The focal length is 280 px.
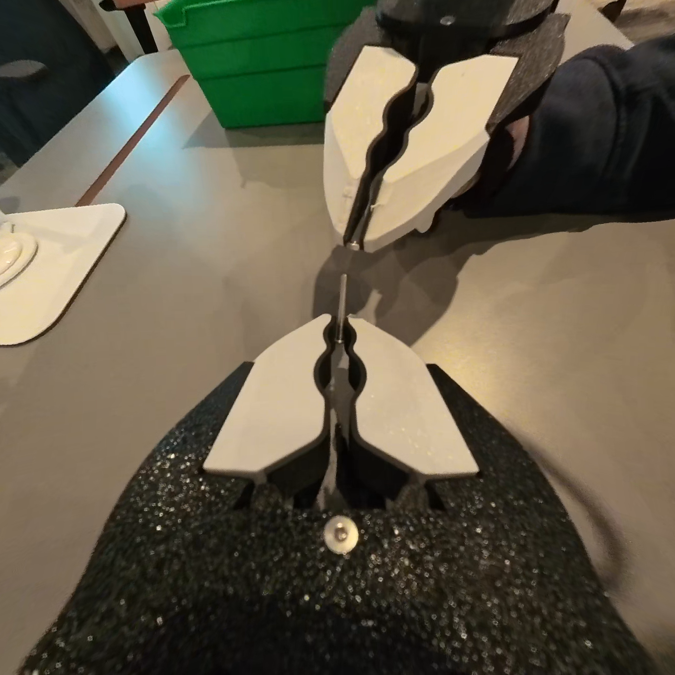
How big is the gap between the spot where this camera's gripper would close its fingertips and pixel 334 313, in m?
0.048

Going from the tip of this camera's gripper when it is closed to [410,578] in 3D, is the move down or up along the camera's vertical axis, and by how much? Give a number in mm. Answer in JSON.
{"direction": "down", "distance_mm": 47}

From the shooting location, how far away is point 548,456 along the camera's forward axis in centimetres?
13.2

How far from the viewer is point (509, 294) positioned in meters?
0.177

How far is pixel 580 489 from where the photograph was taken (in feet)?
0.407

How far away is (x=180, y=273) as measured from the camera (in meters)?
0.234

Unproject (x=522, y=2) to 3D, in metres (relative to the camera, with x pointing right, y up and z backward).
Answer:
(0.073, 0.133, -0.112)

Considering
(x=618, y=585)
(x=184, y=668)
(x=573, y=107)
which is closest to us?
(x=184, y=668)

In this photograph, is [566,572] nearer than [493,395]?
Yes

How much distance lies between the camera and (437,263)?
19.9 centimetres

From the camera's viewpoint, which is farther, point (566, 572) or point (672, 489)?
point (672, 489)

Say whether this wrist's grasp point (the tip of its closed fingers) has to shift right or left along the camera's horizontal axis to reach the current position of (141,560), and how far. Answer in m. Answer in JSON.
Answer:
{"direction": "left", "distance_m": 0.035}

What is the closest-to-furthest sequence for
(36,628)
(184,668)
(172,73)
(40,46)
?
(184,668) < (36,628) < (172,73) < (40,46)

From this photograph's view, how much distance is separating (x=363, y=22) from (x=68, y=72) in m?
1.231

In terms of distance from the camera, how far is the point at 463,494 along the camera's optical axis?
0.060m

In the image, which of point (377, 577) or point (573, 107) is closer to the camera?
point (377, 577)

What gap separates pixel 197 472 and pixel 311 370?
0.138 feet

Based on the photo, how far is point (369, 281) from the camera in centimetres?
20.0

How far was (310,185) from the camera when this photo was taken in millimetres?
268

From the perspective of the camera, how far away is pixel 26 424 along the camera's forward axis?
0.606 ft

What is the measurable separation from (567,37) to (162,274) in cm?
51.7

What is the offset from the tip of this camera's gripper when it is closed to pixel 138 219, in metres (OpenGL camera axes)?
(-0.201, 0.110, -0.141)

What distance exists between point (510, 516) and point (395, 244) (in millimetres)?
190

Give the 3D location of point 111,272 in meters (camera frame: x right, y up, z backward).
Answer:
(-0.199, 0.058, -0.250)

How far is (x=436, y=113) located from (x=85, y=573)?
0.508 ft

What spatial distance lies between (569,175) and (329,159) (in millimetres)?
166

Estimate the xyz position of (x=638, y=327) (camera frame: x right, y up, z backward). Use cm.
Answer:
(16.5, 0.5, -15.5)
